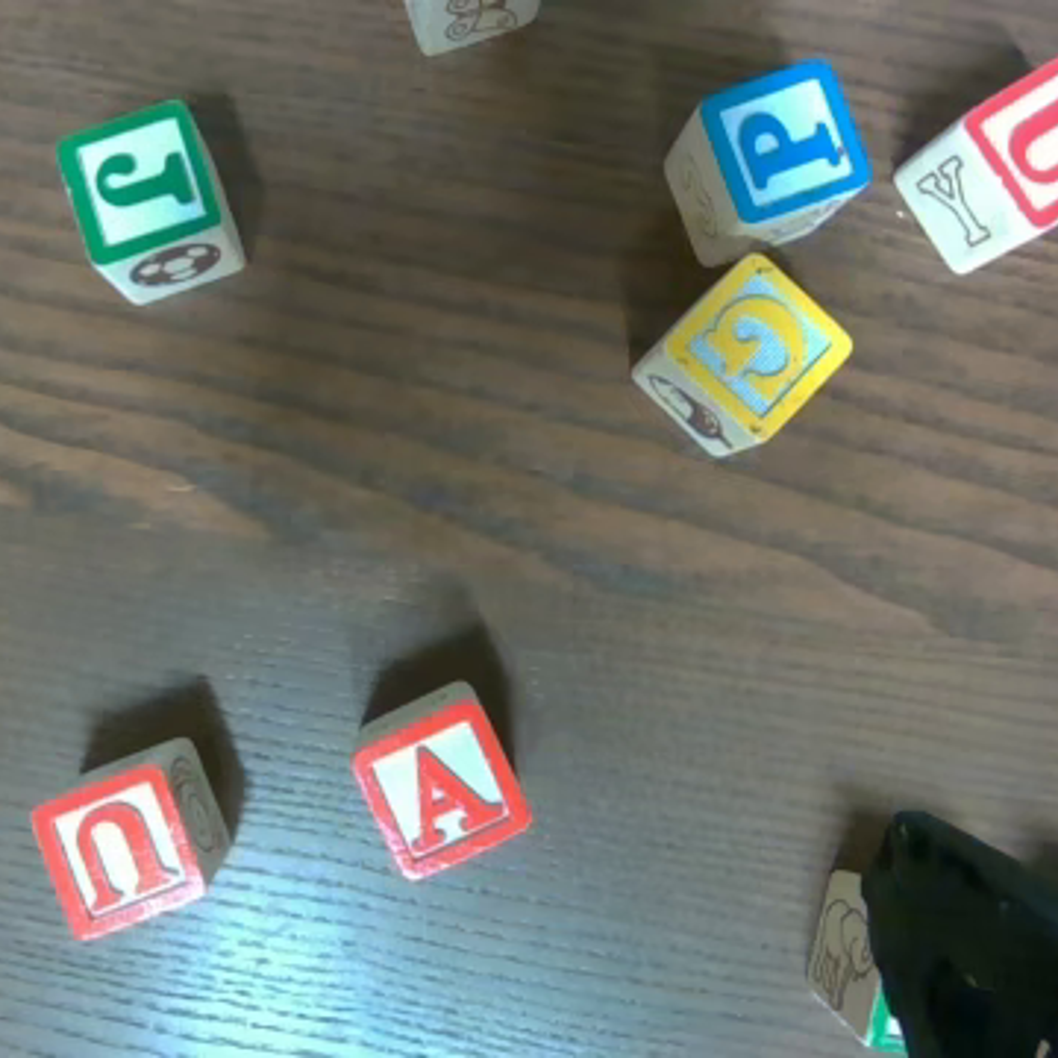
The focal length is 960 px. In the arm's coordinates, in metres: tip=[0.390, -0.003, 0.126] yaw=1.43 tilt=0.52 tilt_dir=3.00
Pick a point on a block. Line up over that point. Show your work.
Block: at (1041, 151)
Where the gripper would land: (387, 719)
Offset right in the picture ≈ 0.137 m
Offset up in the picture ≈ 0.121 m
Picture right, in the arm's axes = (cos(yaw), sin(yaw)) = (cos(1.43), sin(1.43)) = (0.140, 0.990)
Picture up, in the arm's axes = (-sin(yaw), cos(yaw)) = (-0.990, 0.140)
Move = offset right × picture right + offset up × picture up = 0.137 × (0.140, 0.990) + 0.121 × (-0.990, 0.140) = (-0.101, 0.153) m
Goal = tip + move = (0.390, -0.003) + (-0.101, 0.153) = (0.289, 0.150) m
Length of the move = √((-0.101)² + 0.153²) = 0.183 m
Already lined up (within 0.02 m)? 0.183 ≥ 0.02, so no
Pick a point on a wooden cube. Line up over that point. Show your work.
Wooden cube: at (133, 833)
Where the gripper would land: (387, 719)
Offset right in the picture ≈ -0.053 m
Offset up in the picture ≈ -0.023 m
Picture right, in the arm's axes = (cos(yaw), sin(yaw)) = (cos(1.43), sin(1.43)) = (0.140, 0.990)
Picture up, in the arm's axes = (-sin(yaw), cos(yaw)) = (-0.990, 0.140)
Move = offset right × picture right + offset up × picture up = -0.053 × (0.140, 0.990) + (-0.023) × (-0.990, 0.140) = (0.015, -0.056) m
Goal = tip + move = (0.390, -0.003) + (0.015, -0.056) = (0.405, -0.059) m
Length of the move = √(0.015² + (-0.056)²) = 0.058 m
Already lined up (within 0.02 m)? 0.058 ≥ 0.02, so no
